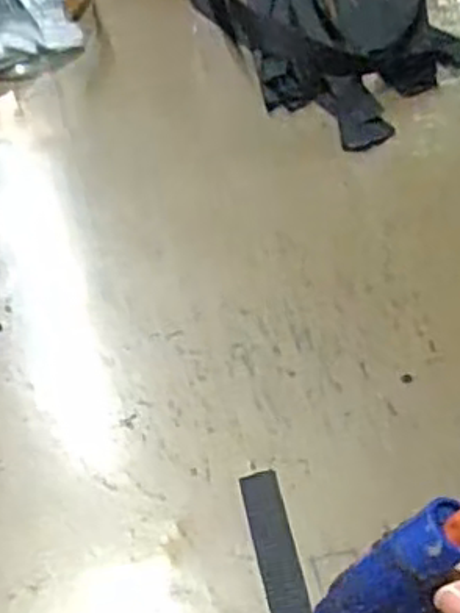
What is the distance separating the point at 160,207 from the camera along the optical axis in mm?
475

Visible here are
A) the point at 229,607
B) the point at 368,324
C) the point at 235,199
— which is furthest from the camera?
the point at 235,199

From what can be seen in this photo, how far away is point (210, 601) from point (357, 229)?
0.21 m

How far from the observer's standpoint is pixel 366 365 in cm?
41.6

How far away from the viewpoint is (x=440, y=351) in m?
0.42

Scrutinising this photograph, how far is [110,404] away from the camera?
1.310 feet

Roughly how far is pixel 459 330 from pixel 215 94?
0.20m

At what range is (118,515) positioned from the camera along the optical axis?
0.36 metres

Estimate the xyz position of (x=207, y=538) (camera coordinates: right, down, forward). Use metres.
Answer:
(-0.010, 0.096, 0.361)

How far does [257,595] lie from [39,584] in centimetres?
8.7

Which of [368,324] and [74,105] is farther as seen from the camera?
[74,105]

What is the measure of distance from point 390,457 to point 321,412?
38 millimetres

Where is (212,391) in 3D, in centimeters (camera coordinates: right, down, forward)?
(-0.8, 3.9, 40.6)

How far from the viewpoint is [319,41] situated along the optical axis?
0.53m

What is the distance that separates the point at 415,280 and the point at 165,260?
0.12 metres

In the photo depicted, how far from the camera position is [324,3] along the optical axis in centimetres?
54.3

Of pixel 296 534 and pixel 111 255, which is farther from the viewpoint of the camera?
pixel 111 255

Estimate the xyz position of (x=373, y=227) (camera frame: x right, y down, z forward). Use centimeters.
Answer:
(7.3, -3.9, 46.5)

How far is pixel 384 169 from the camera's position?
0.49 metres

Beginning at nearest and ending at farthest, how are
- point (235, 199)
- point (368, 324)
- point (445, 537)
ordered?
point (445, 537) < point (368, 324) < point (235, 199)

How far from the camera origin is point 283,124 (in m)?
0.51

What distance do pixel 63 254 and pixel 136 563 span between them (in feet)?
0.56

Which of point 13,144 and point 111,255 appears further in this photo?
point 13,144
